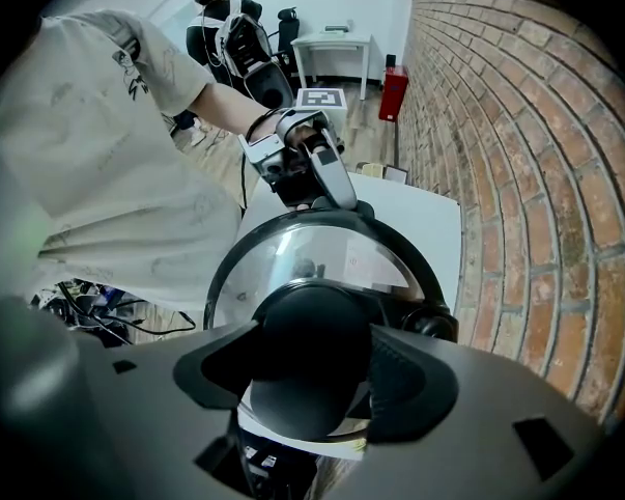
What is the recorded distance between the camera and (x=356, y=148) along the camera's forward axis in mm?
1292

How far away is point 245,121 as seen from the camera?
0.695 feet

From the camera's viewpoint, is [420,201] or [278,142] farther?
[420,201]

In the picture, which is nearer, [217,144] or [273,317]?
[273,317]

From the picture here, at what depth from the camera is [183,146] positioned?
5.823ft

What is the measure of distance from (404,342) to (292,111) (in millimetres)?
238

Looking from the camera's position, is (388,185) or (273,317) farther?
(388,185)

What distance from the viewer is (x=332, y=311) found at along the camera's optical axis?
96 millimetres

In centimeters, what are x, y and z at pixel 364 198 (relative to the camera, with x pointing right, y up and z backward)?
(13.6, 13.4, -39.0)

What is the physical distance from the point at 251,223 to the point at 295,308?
38.5cm

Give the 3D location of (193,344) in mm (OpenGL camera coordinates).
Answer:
(-60, -48, -61)

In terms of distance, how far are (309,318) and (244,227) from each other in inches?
15.75

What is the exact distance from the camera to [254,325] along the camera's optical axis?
9.6 cm

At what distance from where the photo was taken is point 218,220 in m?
0.354

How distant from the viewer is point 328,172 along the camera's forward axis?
0.510 feet

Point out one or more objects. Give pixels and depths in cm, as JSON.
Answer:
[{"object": "round black lid knob", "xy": [310, 341], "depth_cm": 9.2}]

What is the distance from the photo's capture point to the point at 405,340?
71mm

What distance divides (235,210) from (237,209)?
0.52 inches
